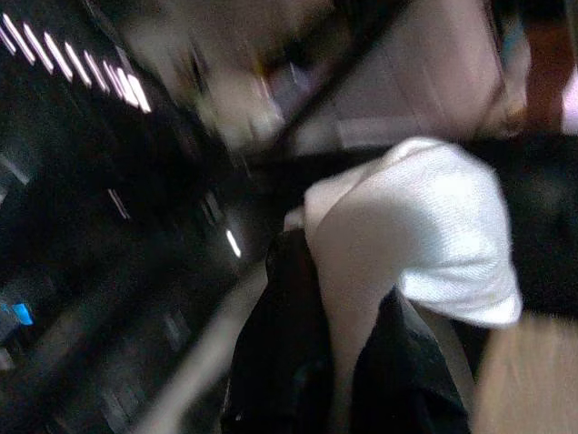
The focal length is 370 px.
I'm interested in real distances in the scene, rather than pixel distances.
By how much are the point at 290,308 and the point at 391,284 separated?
0.018 metres

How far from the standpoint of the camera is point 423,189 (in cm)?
7.1

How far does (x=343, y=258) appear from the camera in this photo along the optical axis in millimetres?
68

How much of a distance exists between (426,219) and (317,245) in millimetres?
21

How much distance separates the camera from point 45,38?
0.930 feet

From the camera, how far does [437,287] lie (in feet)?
0.256

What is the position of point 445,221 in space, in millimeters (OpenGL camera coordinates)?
(30, -1, -71)

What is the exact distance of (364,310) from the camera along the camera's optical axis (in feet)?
0.201

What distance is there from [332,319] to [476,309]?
1.82 inches

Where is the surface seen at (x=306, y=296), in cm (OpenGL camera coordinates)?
(0.3, -1.4, -6.4)

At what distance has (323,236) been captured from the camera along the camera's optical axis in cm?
7.3

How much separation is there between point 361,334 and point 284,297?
14mm

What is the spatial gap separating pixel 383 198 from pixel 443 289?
0.085ft

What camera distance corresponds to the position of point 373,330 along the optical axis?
0.059 metres

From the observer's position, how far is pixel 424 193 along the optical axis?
71mm

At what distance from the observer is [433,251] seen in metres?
0.071

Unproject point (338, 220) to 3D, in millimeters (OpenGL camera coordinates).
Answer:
(10, -1, -73)
